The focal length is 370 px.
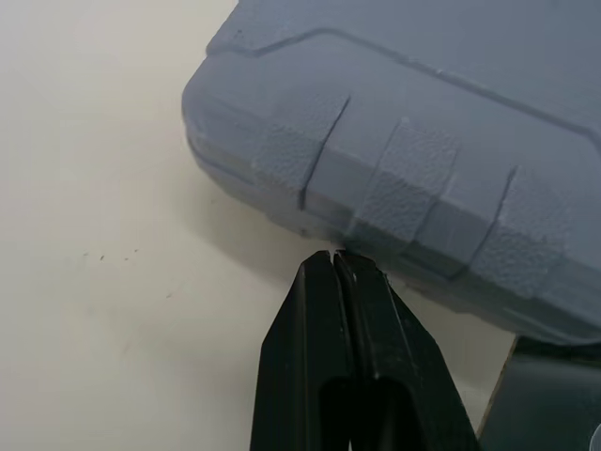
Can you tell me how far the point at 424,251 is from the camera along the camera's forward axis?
0.070 meters

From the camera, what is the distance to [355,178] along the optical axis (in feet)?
0.227

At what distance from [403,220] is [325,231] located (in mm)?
19

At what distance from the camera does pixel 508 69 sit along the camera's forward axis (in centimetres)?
7.6

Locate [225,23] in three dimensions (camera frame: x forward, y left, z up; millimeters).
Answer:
(81, 17, 45)

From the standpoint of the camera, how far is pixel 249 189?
82 mm

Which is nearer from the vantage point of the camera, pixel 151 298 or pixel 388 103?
pixel 388 103

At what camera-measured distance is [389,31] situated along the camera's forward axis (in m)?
0.078

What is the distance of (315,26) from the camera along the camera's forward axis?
0.077m

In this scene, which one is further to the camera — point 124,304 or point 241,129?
point 124,304

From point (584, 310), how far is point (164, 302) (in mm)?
101

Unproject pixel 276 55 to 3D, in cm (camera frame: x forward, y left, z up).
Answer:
(7.5, 0.5, 3.5)

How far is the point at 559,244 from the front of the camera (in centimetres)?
6.5

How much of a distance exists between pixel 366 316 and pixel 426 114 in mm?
40

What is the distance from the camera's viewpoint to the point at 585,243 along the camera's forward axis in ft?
0.214

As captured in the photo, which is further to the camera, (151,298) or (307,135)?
(151,298)

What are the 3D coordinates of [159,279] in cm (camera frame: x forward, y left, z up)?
(11.1, 4.3, -1.6)

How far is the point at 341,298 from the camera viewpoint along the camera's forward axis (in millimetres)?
68

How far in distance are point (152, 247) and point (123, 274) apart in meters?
0.012

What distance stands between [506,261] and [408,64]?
0.043 meters
